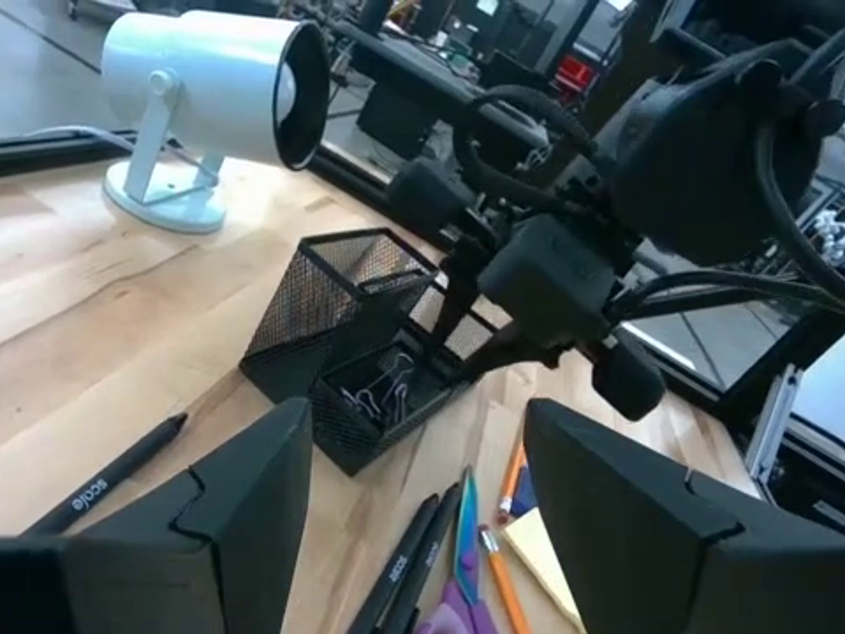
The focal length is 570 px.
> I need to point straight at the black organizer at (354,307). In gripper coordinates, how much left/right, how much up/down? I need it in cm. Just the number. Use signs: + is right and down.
(-2.0, 5.1)
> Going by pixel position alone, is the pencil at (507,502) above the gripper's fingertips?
no
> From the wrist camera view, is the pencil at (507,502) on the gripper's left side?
no
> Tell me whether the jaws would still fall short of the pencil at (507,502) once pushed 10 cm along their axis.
yes
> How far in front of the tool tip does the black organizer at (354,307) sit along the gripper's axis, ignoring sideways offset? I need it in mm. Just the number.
224
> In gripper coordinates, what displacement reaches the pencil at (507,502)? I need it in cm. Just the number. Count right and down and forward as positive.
(8.0, 18.5, 21.7)
